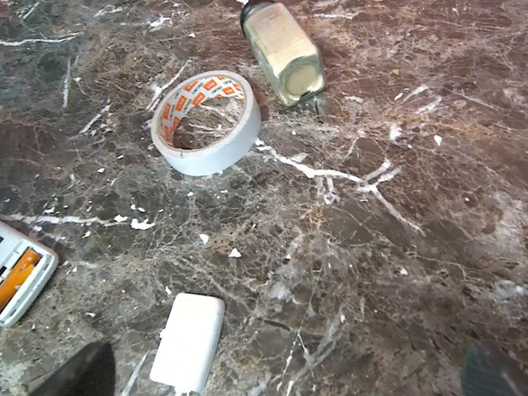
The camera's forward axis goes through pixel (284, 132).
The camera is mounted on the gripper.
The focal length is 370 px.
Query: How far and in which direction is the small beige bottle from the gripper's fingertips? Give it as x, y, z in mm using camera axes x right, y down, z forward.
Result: (0, -130, 205)
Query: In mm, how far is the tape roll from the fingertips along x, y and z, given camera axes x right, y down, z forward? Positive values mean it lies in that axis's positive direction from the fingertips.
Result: (-62, -44, 194)
